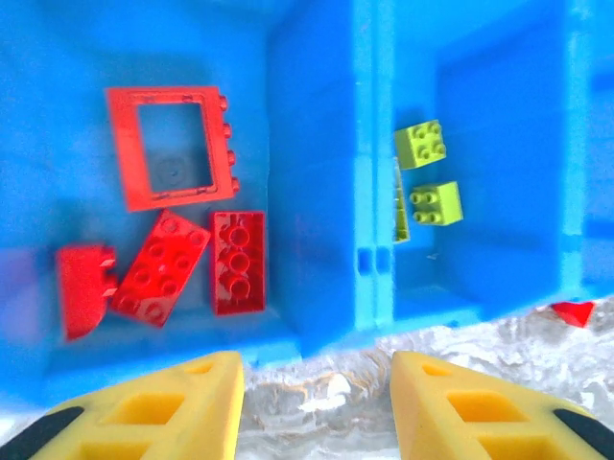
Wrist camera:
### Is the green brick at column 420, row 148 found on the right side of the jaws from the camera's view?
Yes

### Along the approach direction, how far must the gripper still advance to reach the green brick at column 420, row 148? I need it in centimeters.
Approx. 22.1 cm

